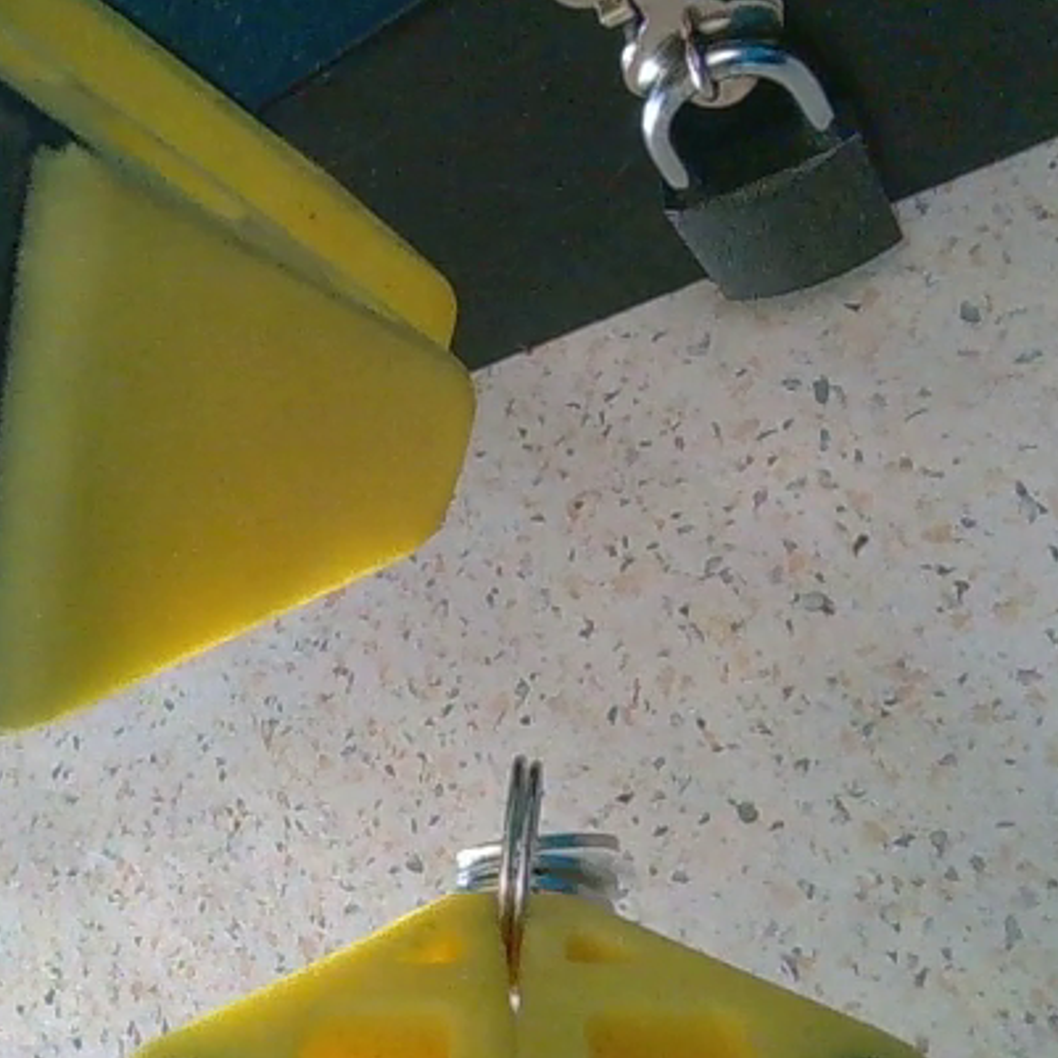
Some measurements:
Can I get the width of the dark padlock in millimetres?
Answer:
29
